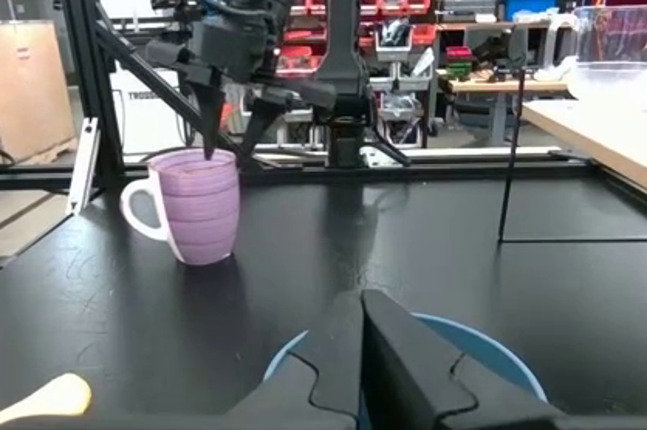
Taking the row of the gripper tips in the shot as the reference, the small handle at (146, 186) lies above it.
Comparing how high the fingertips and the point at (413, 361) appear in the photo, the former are higher.
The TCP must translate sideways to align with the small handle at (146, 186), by 18 centimeters to the left.
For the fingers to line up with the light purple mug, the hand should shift 12 centimeters to the left.
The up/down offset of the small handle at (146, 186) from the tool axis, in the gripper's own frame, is 9 centimeters down.
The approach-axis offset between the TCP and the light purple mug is 36 centimeters.
